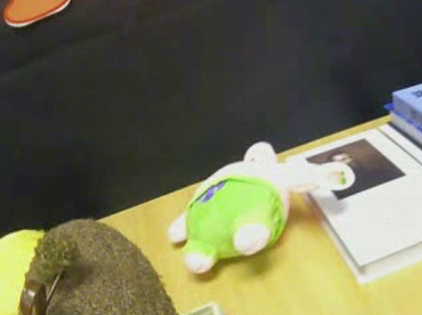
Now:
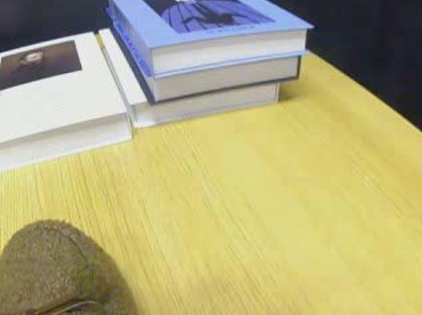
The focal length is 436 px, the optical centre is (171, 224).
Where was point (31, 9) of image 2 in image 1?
[294, 102]
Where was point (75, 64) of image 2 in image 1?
[393, 168]
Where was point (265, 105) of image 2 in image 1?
out of view
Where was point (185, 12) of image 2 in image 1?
out of view
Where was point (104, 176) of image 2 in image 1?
out of view
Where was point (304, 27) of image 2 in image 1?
out of view
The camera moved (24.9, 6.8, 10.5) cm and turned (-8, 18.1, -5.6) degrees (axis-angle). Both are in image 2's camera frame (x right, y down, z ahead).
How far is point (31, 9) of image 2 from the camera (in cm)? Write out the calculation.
Same point in image 1: (294, 102)
Lens distortion: too large to triangulate
Depth ≈ 61.6 cm
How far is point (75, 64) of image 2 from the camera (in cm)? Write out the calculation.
Same point in image 1: (393, 168)
Lens distortion: too large to triangulate
Depth ≈ 48.0 cm
